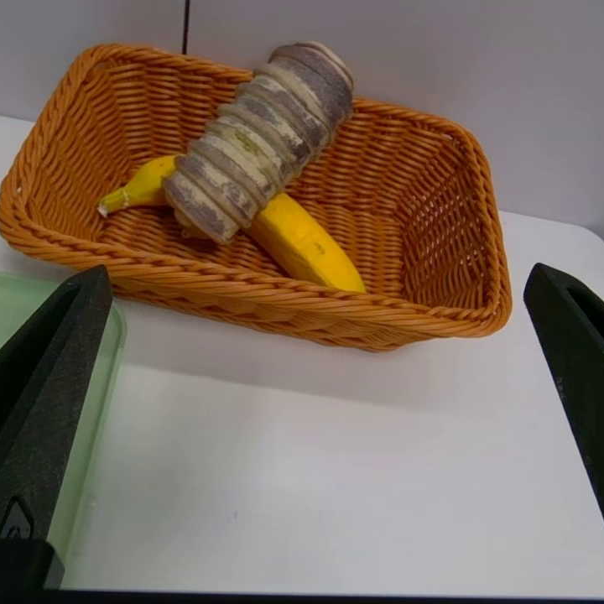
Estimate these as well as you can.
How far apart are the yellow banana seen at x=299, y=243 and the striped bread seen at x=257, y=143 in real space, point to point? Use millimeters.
70 mm
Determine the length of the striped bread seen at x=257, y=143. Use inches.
6.1 in
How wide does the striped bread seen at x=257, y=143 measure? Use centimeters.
6.4 cm
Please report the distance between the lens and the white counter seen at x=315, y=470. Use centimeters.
32.5 cm
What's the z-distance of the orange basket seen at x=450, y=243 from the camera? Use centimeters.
38.0 cm
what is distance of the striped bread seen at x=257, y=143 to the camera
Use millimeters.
342 mm
